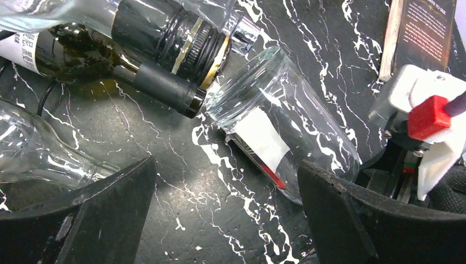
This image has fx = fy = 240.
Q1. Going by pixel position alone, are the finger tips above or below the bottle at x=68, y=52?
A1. below

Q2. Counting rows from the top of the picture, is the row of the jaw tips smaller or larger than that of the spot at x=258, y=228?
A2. smaller

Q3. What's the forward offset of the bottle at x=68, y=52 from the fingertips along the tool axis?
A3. 0.068 metres

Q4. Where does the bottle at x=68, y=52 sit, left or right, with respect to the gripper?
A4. left

